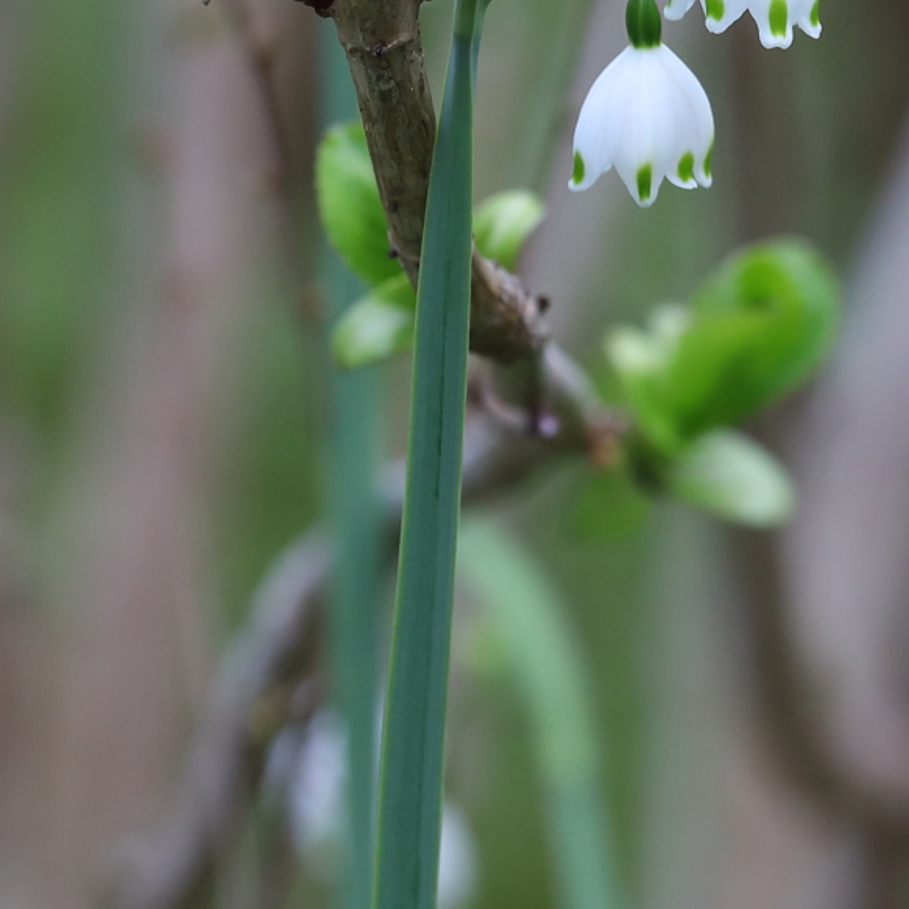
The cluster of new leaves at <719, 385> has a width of 29mm.
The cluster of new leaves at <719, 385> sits 176mm from the camera.
